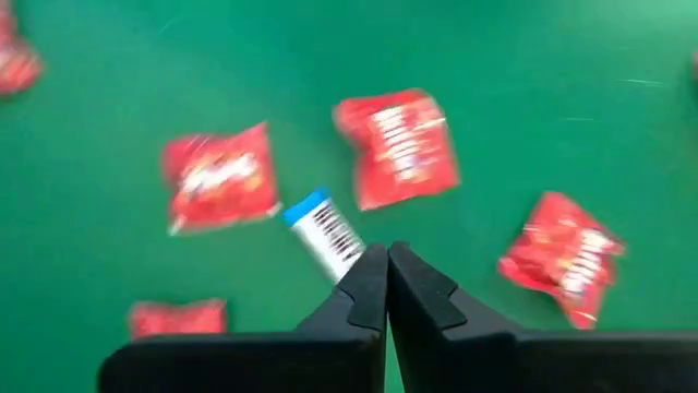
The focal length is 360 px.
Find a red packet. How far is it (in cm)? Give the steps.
Position in the image: (556, 262)
Opposite edges: (524, 229), (604, 285)
Size in pixels = √((604 − 524)² + (285 − 229)²) = 98 px
True size ≈ 6.8 cm
Depth = focal length × true size ÷ size in pixels = 360 × 6.8 ÷ 98 = 25.0 cm
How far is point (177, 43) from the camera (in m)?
0.286
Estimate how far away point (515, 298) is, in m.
0.263
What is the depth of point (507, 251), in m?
0.264
